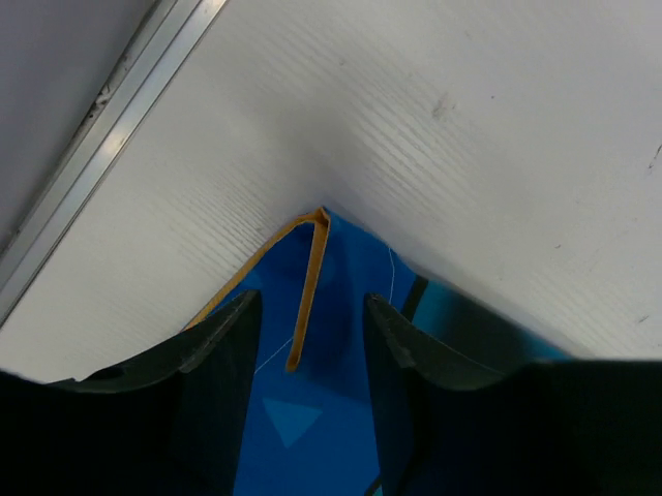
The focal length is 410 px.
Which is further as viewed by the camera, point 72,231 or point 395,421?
point 72,231

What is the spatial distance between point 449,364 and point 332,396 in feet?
0.53

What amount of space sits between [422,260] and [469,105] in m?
0.08

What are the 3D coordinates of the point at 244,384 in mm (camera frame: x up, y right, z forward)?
(-41, -26, 125)

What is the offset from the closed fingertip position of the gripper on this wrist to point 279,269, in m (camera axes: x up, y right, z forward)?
(0.010, -0.018, 0.054)

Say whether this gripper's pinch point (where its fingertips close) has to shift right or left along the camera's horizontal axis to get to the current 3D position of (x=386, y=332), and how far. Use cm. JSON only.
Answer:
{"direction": "right", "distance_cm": 2.0}

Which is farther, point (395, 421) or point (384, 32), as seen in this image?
point (384, 32)

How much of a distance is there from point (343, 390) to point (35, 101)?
214 mm

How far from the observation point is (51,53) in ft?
0.58

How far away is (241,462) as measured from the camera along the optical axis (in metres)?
0.24

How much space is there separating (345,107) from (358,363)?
13.2cm

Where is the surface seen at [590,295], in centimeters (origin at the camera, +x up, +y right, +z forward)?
(-2.2, 14.0, 21.2)

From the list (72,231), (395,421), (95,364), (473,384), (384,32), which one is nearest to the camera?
(473,384)

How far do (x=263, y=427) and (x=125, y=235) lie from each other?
132mm

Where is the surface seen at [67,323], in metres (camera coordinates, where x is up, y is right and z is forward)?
(-0.038, -0.140, 0.217)

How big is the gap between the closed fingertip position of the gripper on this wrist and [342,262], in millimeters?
56

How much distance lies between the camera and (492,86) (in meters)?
0.18

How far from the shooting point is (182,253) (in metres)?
0.20

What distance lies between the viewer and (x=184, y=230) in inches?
7.89

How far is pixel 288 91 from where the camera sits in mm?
181

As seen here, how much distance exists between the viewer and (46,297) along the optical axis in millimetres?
212

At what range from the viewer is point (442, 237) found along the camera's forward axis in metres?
0.20

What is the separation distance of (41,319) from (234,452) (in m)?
0.17

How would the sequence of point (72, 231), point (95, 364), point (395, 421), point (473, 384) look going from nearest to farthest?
point (473, 384) → point (395, 421) → point (72, 231) → point (95, 364)

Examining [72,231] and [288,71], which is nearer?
[288,71]

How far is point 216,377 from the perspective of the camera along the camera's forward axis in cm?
9.4

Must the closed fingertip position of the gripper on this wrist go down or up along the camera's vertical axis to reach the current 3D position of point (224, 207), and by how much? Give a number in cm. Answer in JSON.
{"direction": "up", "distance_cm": 4.0}
